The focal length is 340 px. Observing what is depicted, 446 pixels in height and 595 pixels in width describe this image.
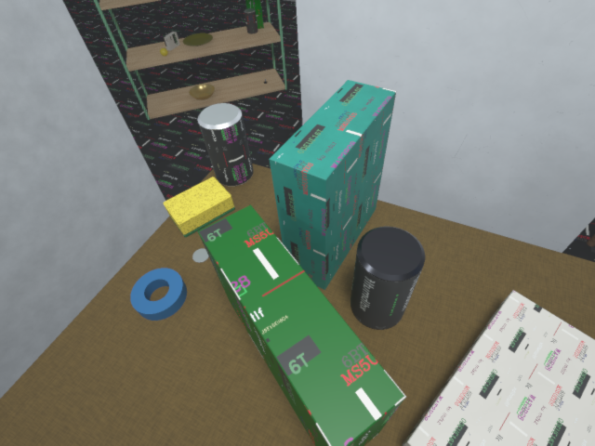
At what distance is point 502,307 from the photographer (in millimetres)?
380

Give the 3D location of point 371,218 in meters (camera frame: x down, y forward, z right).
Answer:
(-0.006, 0.521, 0.113)

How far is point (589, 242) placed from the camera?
134.9 cm

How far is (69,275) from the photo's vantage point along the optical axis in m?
0.72

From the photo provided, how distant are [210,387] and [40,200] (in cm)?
49.5

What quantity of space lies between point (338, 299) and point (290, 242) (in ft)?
0.33

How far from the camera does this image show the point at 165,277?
1.487 ft

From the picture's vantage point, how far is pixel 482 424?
310 millimetres

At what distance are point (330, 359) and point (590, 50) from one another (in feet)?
2.24

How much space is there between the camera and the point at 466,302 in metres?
0.43

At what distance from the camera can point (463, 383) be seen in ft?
1.09

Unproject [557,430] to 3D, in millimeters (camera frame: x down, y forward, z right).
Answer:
(185, 304, 231)

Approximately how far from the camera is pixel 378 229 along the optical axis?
0.35m

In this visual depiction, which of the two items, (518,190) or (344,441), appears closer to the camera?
(344,441)

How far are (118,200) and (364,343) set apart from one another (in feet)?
2.11

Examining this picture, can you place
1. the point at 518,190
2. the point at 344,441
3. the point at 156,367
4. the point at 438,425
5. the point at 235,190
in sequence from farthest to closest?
1. the point at 518,190
2. the point at 235,190
3. the point at 156,367
4. the point at 438,425
5. the point at 344,441

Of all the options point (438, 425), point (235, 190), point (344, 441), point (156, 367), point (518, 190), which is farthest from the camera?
point (518, 190)

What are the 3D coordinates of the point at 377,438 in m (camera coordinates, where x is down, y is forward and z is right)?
(0.214, 0.340, 0.080)

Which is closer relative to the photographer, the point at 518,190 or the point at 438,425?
the point at 438,425

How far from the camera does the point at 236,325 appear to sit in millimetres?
424

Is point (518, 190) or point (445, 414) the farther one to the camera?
point (518, 190)

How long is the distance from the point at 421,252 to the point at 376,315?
0.09m

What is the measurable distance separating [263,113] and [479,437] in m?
2.02
